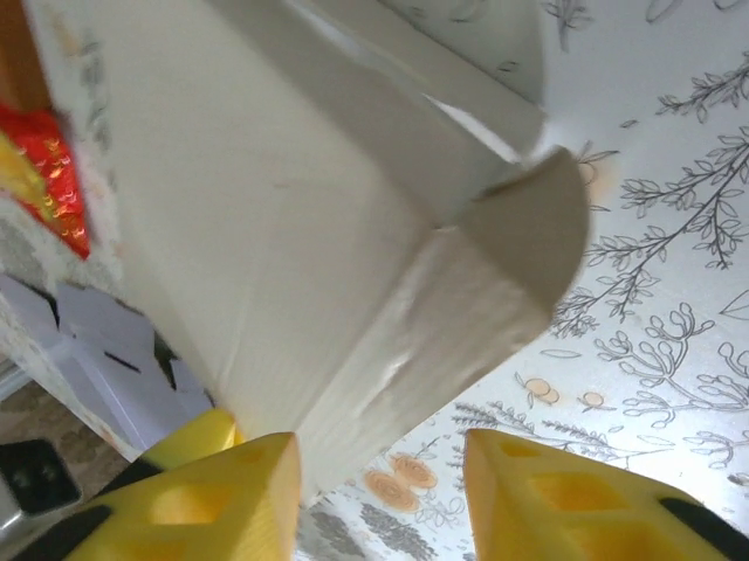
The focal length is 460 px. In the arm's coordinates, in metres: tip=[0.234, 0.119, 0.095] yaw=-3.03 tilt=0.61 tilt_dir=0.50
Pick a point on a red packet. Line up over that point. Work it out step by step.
Red packet: pixel (53, 199)
Going straight down, the gripper lands at: (522, 250)
Offset right in the image ≈ -0.275 m
Offset up in the image ≈ -0.042 m, ignoring height (the point only appears above the landing spot because of the viewpoint)
Image right, in the arm's axes = (cos(yaw), sin(yaw)) = (cos(-3.03), sin(-3.03)) = (-0.994, -0.111)
Image up, in the arm's axes = (-sin(yaw), cos(yaw)) = (0.111, -0.994)
Move = offset right × image right + offset up × image up = -0.275 × (-0.994, -0.111) + (-0.042) × (0.111, -0.994) = (0.269, 0.072) m
Goal = tip + move = (0.234, 0.119) + (0.269, 0.072) = (0.503, 0.191) m
Length of the move = √(0.269² + 0.072²) = 0.278 m
Lined up before moving (within 0.02 m)? 0.278 ≥ 0.02, so no
